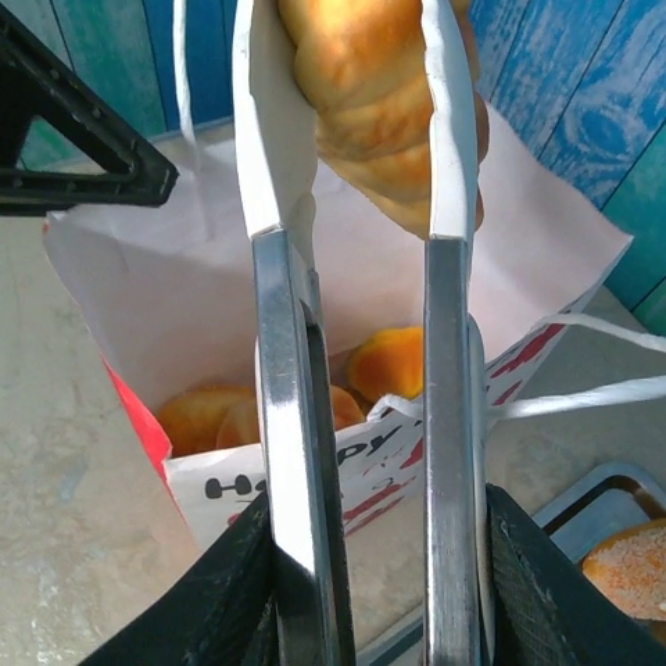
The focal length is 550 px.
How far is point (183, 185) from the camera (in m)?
0.233
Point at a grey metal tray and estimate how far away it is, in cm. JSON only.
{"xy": [616, 498], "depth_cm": 44.7}
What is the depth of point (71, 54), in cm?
53.5
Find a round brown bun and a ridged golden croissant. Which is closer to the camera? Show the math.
Round brown bun: pixel (662, 569), depth ~ 36.9 cm
Ridged golden croissant: pixel (361, 75), depth ~ 12.8 cm
Compare the depths: 12.8 < 36.9
Answer: ridged golden croissant
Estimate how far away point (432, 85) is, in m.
0.110
